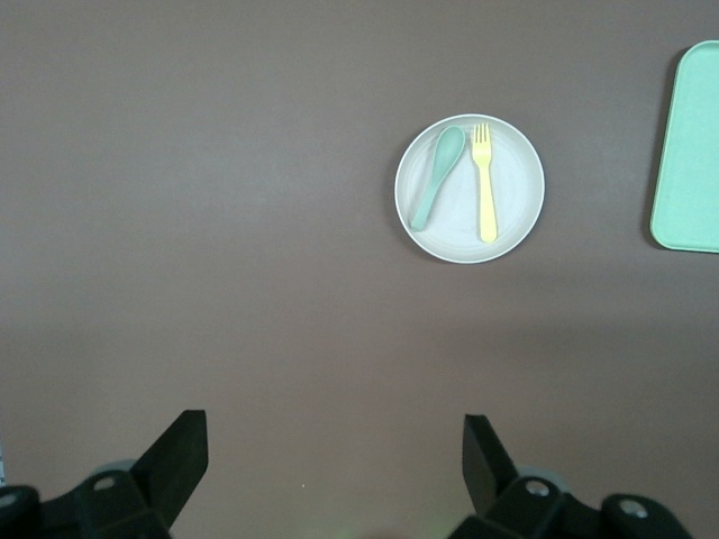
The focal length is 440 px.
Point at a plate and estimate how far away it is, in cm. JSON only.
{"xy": [516, 191], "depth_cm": 60.0}
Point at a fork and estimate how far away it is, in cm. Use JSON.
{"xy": [485, 185], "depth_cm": 59.8}
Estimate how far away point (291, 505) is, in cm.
69.2
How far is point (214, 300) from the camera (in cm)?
66.0
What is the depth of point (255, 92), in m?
0.615
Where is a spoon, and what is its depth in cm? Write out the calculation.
Position in the image: (435, 175)
Edge pixels: (412, 221), (458, 127)
Span in the image = sqrt((458 - 412)^2 + (221 - 127)^2) = 105 px
Actual span ≈ 14.1 cm
Depth = focal length * actual span / span in the image = 440 * 14.1 / 105 = 59.1 cm
